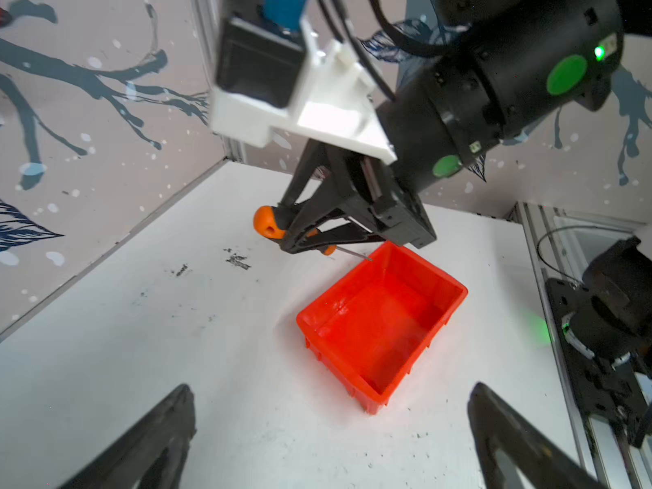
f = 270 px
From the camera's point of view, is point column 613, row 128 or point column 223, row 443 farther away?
point column 613, row 128
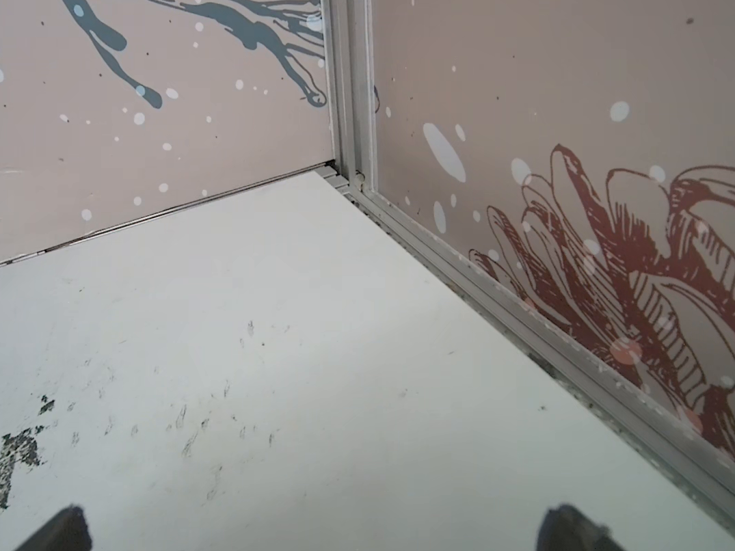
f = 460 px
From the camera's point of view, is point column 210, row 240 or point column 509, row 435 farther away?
point column 210, row 240
